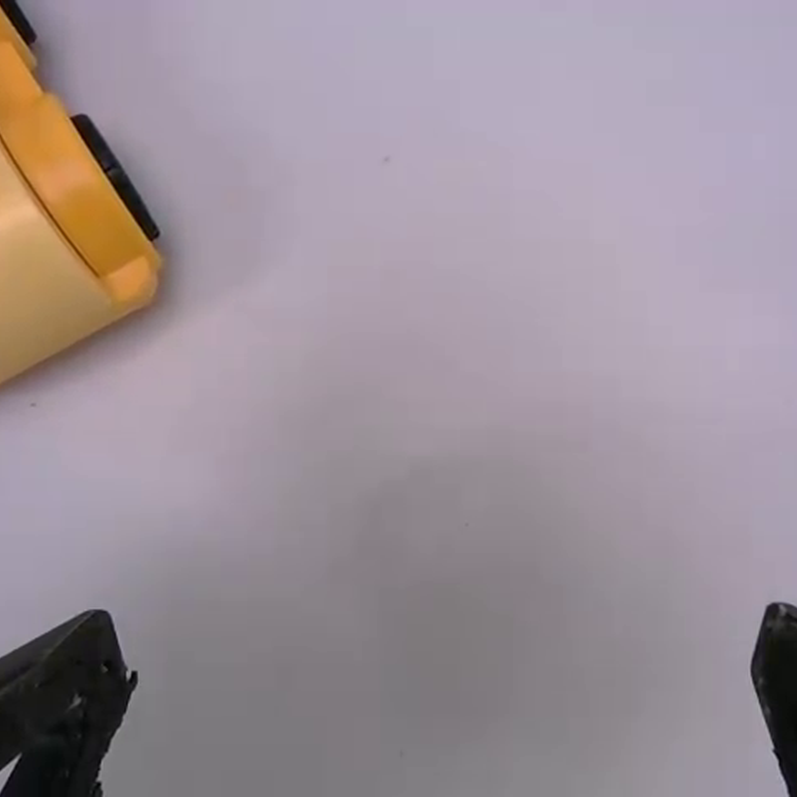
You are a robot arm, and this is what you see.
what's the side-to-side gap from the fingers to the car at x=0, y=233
0.073 m to the left.
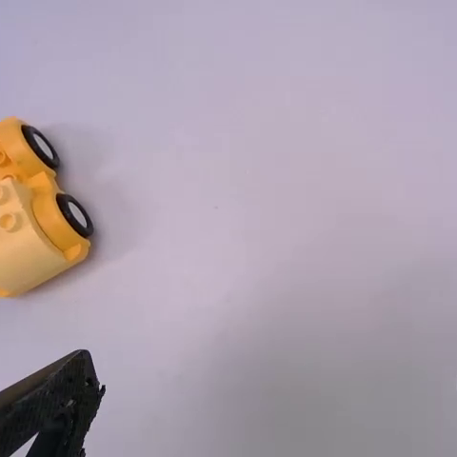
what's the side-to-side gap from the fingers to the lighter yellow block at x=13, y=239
0.128 m to the left.
